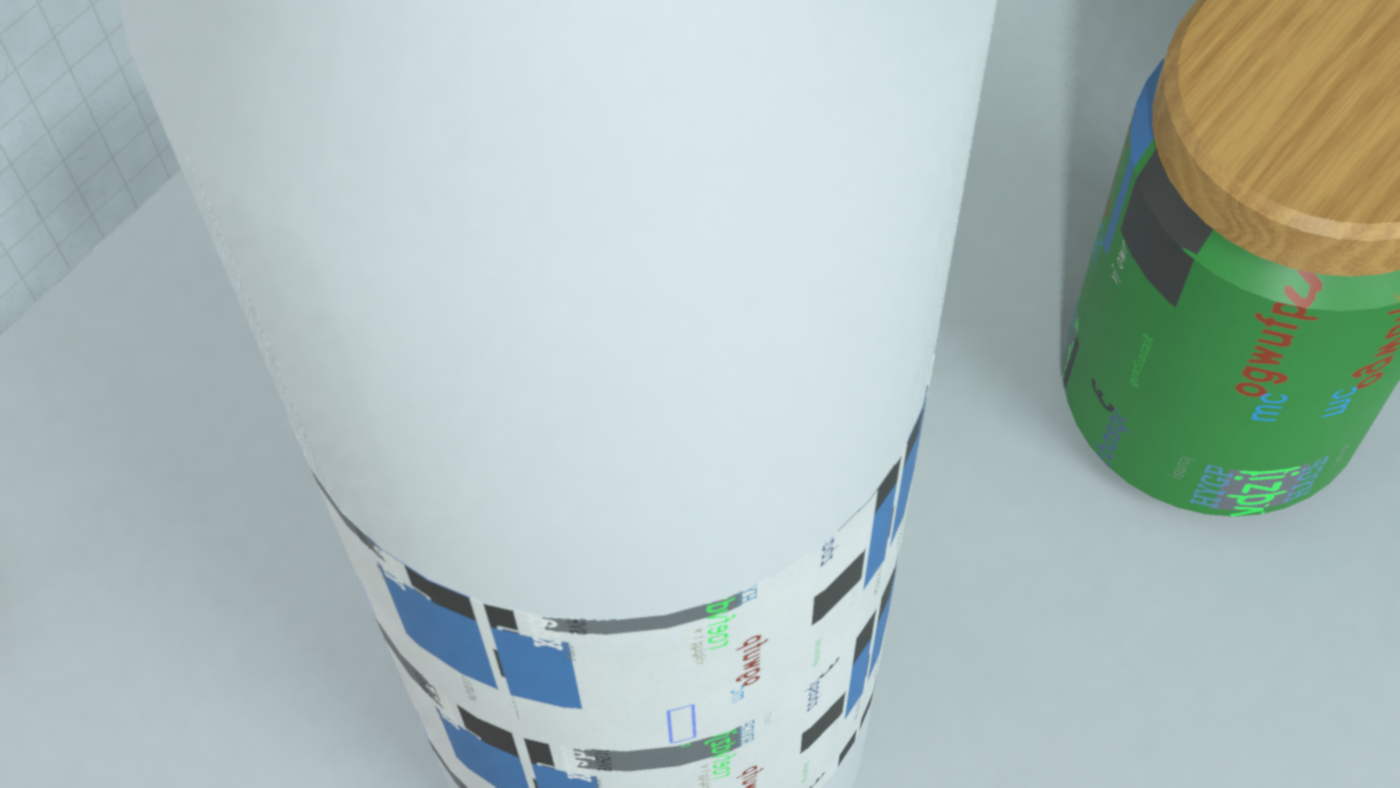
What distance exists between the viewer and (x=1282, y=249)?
1.078 ft

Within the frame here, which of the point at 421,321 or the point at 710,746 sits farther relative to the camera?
the point at 710,746

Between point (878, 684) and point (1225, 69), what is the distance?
142 mm

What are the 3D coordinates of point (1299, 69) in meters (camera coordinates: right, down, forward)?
(0.103, -0.056, 0.336)

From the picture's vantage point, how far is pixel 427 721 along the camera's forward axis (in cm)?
32.4

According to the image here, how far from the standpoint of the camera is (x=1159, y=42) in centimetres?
47.7

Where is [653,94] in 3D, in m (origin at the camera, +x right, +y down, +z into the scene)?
(-0.004, -0.025, 0.164)

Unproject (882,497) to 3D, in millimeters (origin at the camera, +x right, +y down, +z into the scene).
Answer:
(24, 14, 255)

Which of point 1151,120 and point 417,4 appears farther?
point 1151,120

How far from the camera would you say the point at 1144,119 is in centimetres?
35.3

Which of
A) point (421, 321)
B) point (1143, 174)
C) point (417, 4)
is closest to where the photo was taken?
point (417, 4)

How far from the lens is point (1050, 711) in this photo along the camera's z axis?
0.396m

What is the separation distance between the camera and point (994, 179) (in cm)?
45.8

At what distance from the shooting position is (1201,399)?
372 mm

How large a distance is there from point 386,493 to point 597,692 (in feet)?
0.176

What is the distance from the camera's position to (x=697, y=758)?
294 mm

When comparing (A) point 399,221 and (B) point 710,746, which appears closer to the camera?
(A) point 399,221

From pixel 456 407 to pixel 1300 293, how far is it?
0.191m

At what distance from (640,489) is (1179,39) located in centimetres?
17.4

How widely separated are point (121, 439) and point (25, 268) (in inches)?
15.46

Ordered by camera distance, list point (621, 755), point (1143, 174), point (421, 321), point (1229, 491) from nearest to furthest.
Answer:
point (421, 321), point (621, 755), point (1143, 174), point (1229, 491)

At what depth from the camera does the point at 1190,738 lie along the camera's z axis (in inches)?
15.46
